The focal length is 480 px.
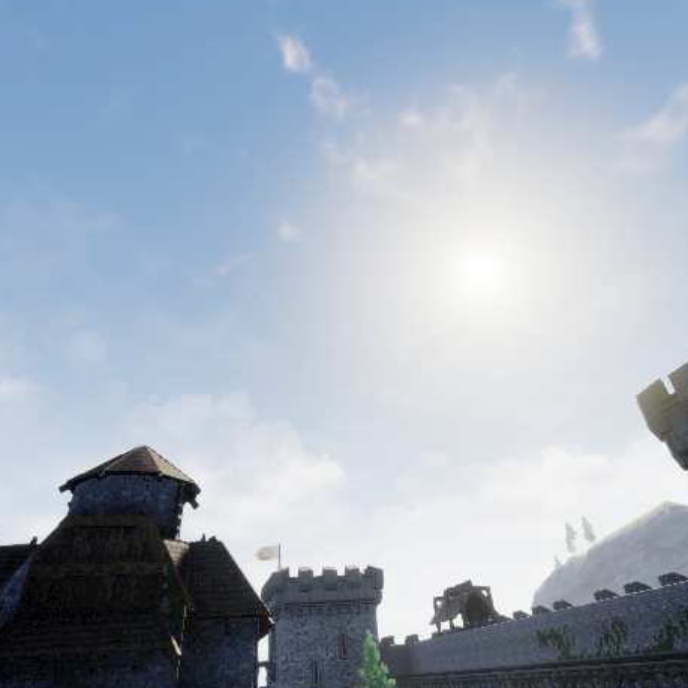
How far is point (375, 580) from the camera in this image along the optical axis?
2107 inches

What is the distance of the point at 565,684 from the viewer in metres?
31.3

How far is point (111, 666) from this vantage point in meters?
17.0

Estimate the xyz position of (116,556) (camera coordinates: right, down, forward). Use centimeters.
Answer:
(-840, 770, 1867)

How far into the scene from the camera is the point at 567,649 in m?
30.5

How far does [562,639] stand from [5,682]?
95.1 ft

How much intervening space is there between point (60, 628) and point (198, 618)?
204 inches

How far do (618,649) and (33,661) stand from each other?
27.1 meters

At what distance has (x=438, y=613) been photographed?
48919mm

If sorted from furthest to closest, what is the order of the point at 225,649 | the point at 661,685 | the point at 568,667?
1. the point at 568,667
2. the point at 661,685
3. the point at 225,649

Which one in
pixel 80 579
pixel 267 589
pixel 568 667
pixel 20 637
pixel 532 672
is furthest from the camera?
pixel 267 589

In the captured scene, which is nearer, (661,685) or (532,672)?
(661,685)

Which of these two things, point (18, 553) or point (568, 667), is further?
point (568, 667)

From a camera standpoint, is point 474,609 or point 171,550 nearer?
point 171,550

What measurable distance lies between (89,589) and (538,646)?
2854 centimetres

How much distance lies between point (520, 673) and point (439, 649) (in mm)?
13124

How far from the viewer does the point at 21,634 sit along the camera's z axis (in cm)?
1657

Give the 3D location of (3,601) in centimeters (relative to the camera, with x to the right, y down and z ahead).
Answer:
(-1140, 850, 1717)

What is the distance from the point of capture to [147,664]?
1728cm

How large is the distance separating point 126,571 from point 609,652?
25.3 meters

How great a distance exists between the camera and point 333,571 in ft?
173

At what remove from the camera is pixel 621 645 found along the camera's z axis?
26.7 metres

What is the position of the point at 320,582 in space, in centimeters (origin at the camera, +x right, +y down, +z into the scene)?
(-245, 2427, 5247)
